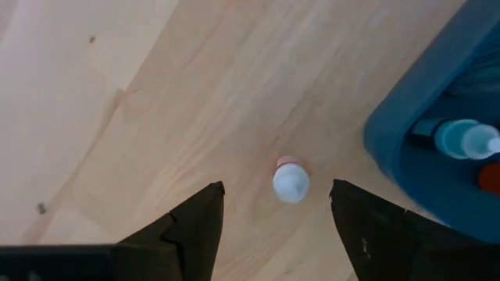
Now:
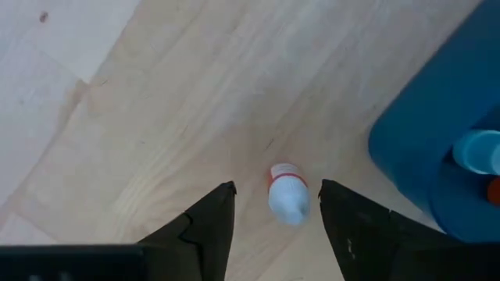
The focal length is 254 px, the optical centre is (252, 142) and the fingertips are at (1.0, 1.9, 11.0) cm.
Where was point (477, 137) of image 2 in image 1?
[452, 126]
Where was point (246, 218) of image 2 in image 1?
[257, 205]
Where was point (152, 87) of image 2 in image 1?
[177, 93]
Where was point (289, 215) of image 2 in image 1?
[289, 194]
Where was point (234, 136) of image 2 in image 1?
[245, 134]
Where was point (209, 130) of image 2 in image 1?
[224, 129]
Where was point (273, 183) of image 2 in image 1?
[277, 170]
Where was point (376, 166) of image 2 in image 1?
[372, 158]
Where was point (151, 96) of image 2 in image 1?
[176, 100]
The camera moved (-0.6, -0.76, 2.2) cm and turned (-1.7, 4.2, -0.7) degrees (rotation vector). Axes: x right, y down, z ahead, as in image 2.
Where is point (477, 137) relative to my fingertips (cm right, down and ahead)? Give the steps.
Match in image 1: (452, 126)
Lens distortion: small
With the camera's turn undone = (452, 126) rotated by (1.7, -4.2, 0.7) degrees = (424, 122)
Disparity in x = 424 - 477 = -53 px
Pixels from centre = 424 - 252 = 172 px
Depth = (focal length * move right - pixels from centre * move ahead) / disparity = (254 * (-0.6) - 172 * 2.2) / (-53) = (-152.4 - 378.4) / (-53) = -530.8 / (-53) = 10.0 cm
Right of the camera = (x - centre x) * depth / focal length = (477 - 252) * 10.0 / 254 = 8.9 cm
Down from the camera = (y - centre y) * depth / focal length = (137 - 142) * 10.0 / 254 = -0.2 cm
Offset = (right, down, depth) - fingertips = (8.9, -0.2, 10.0) - (1.0, 1.9, 11.0) = (7.9, -2.1, -1.0) cm
Between the fingers? no
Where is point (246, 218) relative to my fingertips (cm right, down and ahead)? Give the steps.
Match in image 1: (257, 205)
Lens distortion: small
With the camera's turn undone = (257, 205) rotated by (1.7, -4.2, 0.7) degrees = (238, 197)
Disparity in y = 197 - 218 = -21 px
Pixels from centre = 197 - 142 = 55 px
Depth = (focal length * move down - pixels from centre * move ahead) / disparity = (254 * (-0.76) - 55 * 2.2) / (-21) = (-193.04 - 121) / (-21) = -314.04 / (-21) = 15.0 cm
Right of the camera = (x - centre x) * depth / focal length = (246 - 252) * 15.0 / 254 = -0.4 cm
Down from the camera = (y - centre y) * depth / focal length = (218 - 142) * 15.0 / 254 = 4.5 cm
Offset = (right, down, depth) - fingertips = (-0.4, 4.5, 15.0) - (1.0, 1.9, 11.0) = (-1.4, 2.6, 4.0) cm
Between the fingers? no
